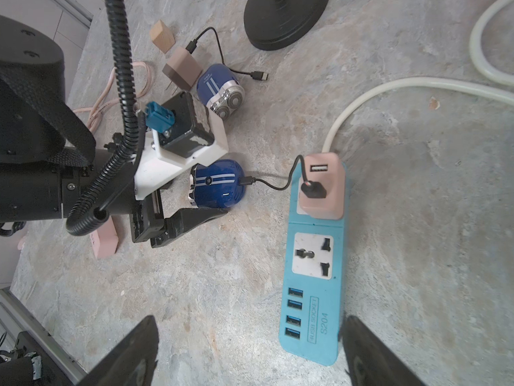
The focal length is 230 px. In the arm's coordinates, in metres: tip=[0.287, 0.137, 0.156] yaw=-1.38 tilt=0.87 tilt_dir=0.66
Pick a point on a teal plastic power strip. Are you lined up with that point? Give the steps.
Teal plastic power strip: pixel (317, 280)
Spot straight below the gripper: (315, 297)
Error right in the image ≈ 0.002 m
Error up in the image ≈ 0.013 m
Image right, in the arm's axes = (cos(yaw), sin(yaw)) = (cos(-1.38), sin(-1.38)) = (0.190, -0.982)
Image up, in the arm's axes = (-sin(yaw), cos(yaw)) = (0.982, 0.190)
Move = error right * image right + error up * image up = 0.002 * (0.190, -0.982) + 0.013 * (0.982, 0.190) = (0.013, 0.001) m
Target = tip + move = (0.287, 0.137) + (0.013, 0.001) = (0.300, 0.138) m
Distance to move = sqrt(0.013^2 + 0.001^2) = 0.013 m
Lined up (within 0.02 m)? 0.013 < 0.02, so yes
